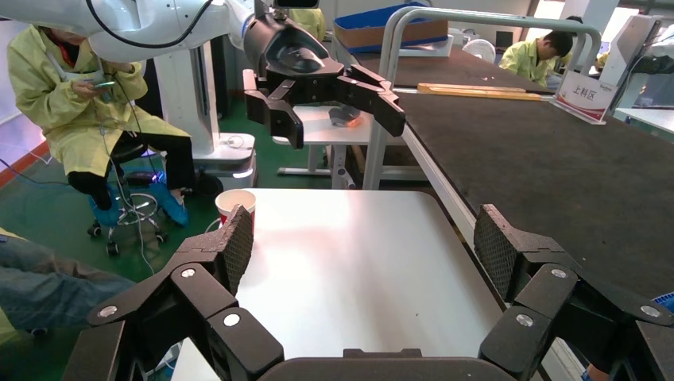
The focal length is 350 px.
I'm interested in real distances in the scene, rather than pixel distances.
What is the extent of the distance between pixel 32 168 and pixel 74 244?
1170mm

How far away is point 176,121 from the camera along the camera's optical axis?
2036 millimetres

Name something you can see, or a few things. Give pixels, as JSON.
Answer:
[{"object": "paper cup", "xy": [237, 199]}]

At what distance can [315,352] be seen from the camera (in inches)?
22.00

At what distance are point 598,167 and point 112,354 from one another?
2.848 ft

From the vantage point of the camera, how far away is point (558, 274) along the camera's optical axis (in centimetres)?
9.8

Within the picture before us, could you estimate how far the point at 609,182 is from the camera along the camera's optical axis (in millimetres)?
656

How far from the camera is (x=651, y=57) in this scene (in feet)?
8.833

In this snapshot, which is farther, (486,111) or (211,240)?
(486,111)

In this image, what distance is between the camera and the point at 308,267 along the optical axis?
2.368 feet

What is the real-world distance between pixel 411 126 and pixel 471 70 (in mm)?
795

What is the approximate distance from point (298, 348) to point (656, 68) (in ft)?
11.734

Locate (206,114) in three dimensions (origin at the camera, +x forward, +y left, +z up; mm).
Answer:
(2080, 801, 481)

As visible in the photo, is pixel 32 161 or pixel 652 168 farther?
pixel 32 161

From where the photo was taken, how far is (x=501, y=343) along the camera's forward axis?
2.90 inches

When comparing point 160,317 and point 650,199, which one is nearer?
point 160,317

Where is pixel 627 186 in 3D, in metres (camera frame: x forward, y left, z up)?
(0.643, -0.540, 0.016)

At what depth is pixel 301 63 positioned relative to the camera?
33.4 centimetres
